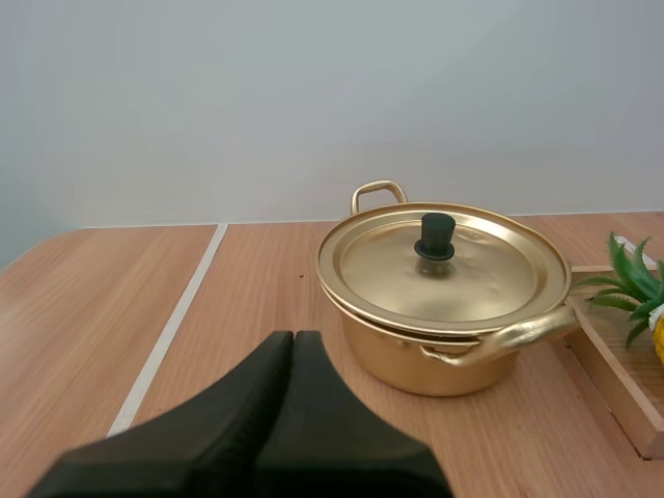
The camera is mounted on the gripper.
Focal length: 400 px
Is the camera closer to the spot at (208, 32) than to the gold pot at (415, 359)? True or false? false
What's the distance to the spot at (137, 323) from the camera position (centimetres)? That's 34.9 cm.
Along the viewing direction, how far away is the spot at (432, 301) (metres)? I'd say 0.241 m.
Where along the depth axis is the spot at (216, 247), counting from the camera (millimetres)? That's 453 mm.
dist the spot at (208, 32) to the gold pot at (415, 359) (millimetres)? About 357 mm.
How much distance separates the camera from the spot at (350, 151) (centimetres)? 45.3 cm.
